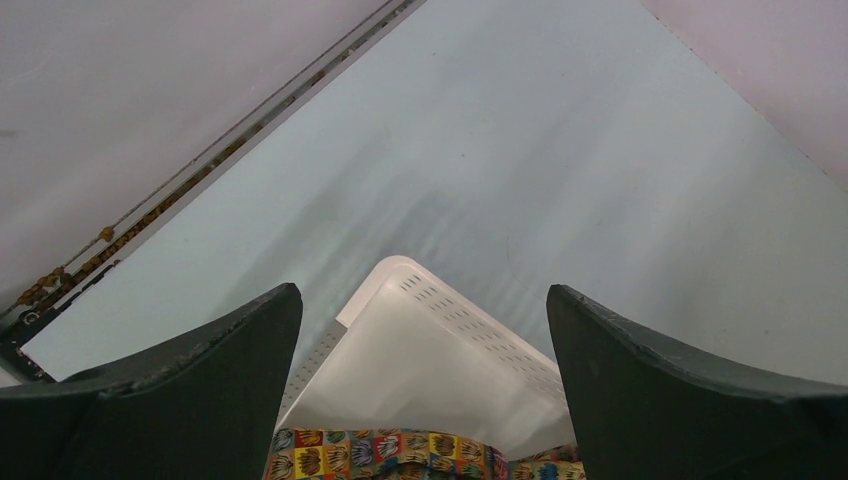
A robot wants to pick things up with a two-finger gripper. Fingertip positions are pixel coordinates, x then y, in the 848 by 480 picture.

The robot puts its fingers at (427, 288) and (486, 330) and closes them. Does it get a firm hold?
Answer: No

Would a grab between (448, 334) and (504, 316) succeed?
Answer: Yes

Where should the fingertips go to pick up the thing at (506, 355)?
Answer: [[450, 333], [453, 280]]

